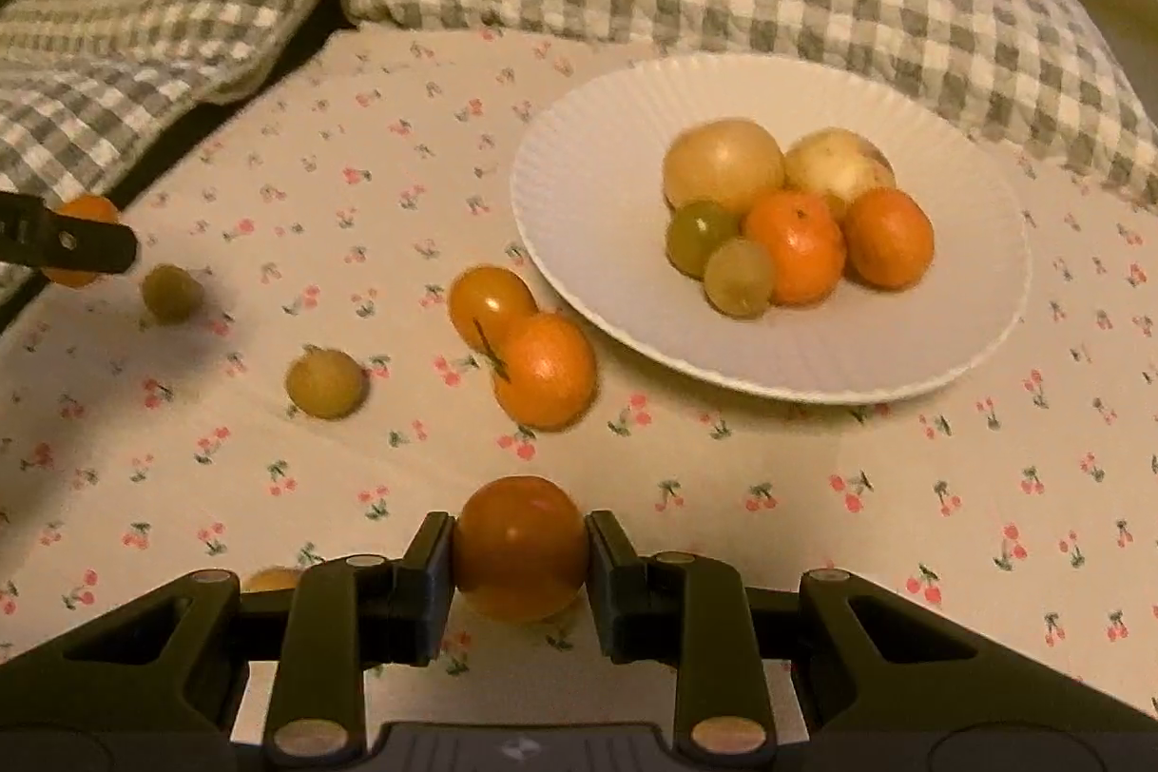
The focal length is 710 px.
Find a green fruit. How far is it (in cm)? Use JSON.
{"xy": [701, 224], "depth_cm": 24.8}
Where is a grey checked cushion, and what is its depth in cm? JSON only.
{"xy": [991, 44], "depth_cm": 31.3}
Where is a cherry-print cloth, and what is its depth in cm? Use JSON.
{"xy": [1086, 503], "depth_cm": 20.0}
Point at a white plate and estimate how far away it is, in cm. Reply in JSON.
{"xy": [589, 207], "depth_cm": 27.5}
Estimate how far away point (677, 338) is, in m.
0.22
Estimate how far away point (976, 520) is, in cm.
20.5
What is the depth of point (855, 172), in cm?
24.9
